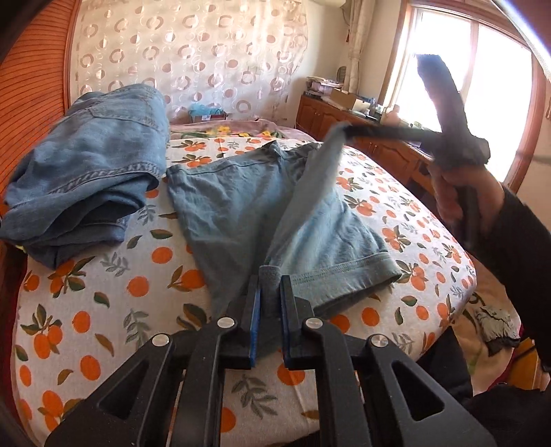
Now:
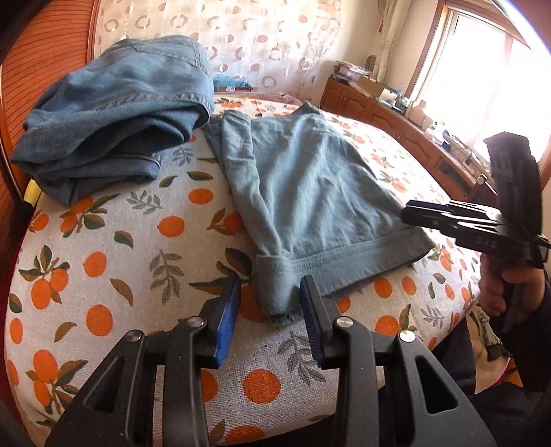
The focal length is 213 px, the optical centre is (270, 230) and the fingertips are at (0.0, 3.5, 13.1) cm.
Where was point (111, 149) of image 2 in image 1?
[79, 222]
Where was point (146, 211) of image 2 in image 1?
[117, 274]
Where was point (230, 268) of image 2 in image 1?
[188, 321]
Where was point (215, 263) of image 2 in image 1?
[175, 318]
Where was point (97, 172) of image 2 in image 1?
[73, 240]
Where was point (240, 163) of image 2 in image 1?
[195, 219]
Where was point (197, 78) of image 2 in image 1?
[145, 141]
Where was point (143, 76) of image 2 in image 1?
[98, 147]
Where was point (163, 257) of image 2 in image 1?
[133, 314]
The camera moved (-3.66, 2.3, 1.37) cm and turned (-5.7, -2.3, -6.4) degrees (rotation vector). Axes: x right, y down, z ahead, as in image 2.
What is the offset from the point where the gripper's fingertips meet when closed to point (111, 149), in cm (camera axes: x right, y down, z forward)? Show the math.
Match in image 1: (79, 222)
Lens distortion: too large to triangulate
Depth: about 11.7 cm
Right of the camera: about -11.9 cm
Down from the camera: about -6.1 cm
Offset = (right, down, depth) - fingertips = (-11.9, -6.1, 11.7) - (0.0, 3.5, 13.1) = (-11.9, -9.6, -1.4) cm
Would the fingertips close on that exact spot? no
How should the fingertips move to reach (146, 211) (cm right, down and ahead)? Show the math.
Match in image 1: (117, 274)
Lens distortion: too large to triangulate
Depth: about 14.6 cm
Right of the camera: about -9.7 cm
Down from the camera: about -1.5 cm
Offset = (right, down, depth) - fingertips = (-9.7, -1.5, 14.6) - (0.0, 3.5, 13.1) = (-9.7, -5.0, 1.5) cm
Would the fingertips close on that exact spot? no
